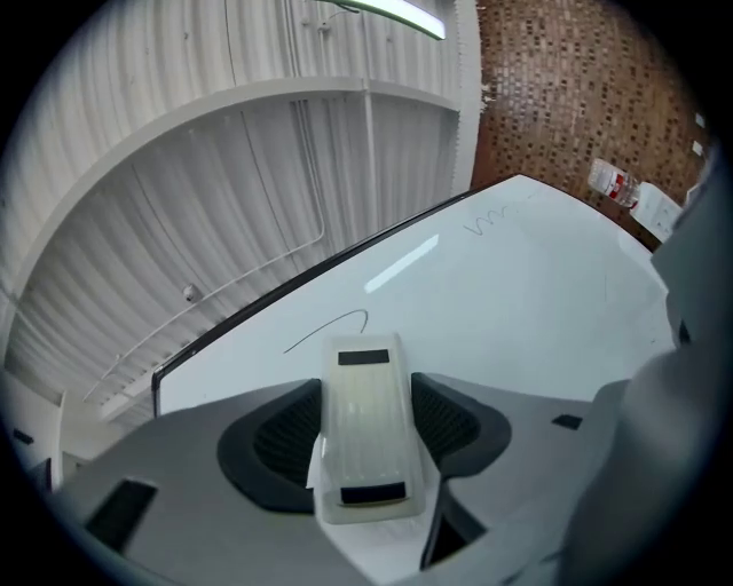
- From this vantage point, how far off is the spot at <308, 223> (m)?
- Approximately 1.426 meters.
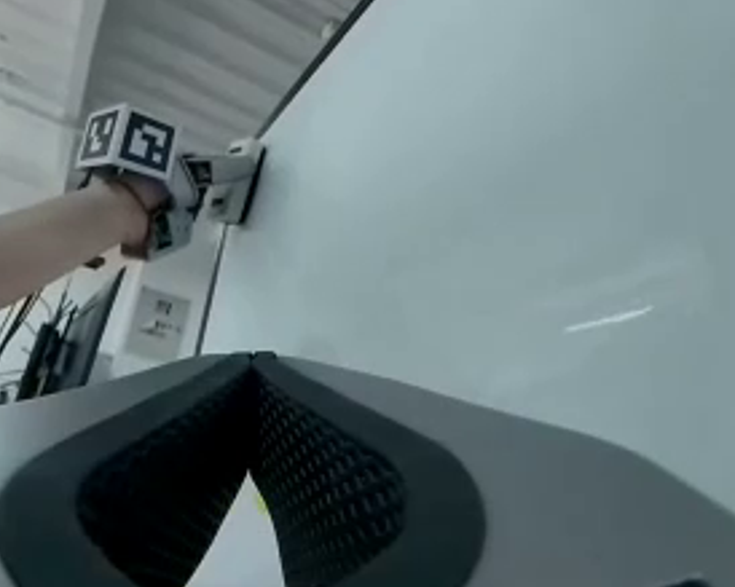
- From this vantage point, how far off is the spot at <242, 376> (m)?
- Approximately 0.107 meters.
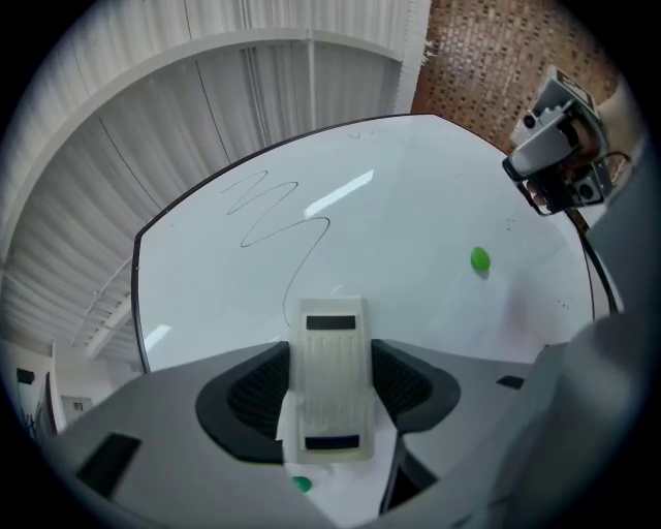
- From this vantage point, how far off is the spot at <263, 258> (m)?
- Approximately 0.169 meters.
